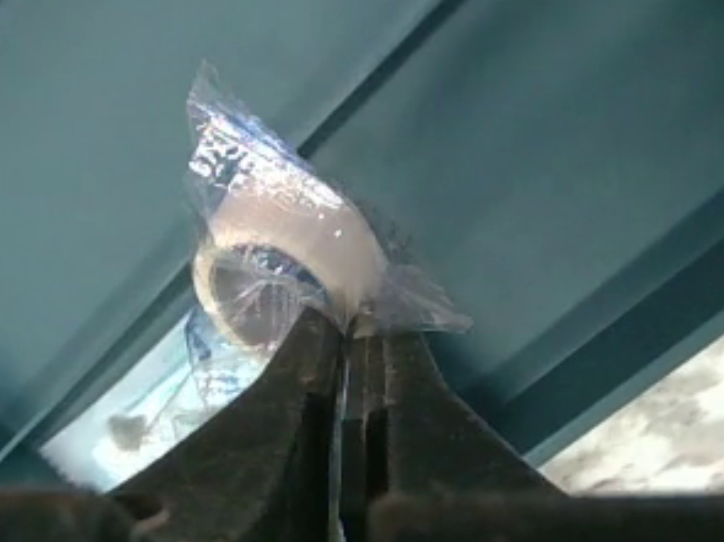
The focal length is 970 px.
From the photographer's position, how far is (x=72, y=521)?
1.37 inches

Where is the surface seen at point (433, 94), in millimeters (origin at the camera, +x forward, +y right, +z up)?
(195, 15, 36)

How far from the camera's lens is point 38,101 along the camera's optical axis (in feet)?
0.725

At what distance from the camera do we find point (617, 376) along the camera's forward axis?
185mm

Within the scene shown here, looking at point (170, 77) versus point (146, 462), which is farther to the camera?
point (146, 462)

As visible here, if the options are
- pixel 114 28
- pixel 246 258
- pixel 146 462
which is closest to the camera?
pixel 246 258

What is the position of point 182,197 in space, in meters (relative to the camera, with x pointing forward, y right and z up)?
(0.220, -0.040, 0.017)

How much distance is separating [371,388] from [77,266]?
14.8 centimetres

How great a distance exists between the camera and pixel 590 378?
7.66 inches

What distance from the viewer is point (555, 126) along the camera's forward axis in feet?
0.626

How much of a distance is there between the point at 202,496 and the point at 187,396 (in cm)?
16.2

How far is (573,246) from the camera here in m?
0.200

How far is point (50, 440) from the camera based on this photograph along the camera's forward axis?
0.257 meters

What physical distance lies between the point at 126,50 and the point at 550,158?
94 mm

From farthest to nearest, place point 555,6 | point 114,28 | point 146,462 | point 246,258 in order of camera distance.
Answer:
point 146,462
point 114,28
point 555,6
point 246,258

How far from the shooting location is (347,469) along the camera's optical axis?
8.7 centimetres

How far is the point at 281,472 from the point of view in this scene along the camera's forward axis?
0.084 meters

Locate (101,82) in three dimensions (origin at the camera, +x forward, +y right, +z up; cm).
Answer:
(21.4, -5.8, 4.2)

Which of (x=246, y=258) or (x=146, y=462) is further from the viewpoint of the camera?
(x=146, y=462)

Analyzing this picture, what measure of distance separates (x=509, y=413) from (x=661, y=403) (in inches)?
1.31

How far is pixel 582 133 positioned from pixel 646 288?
0.035 metres

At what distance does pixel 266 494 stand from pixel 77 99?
161 mm

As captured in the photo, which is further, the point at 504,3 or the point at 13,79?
the point at 13,79
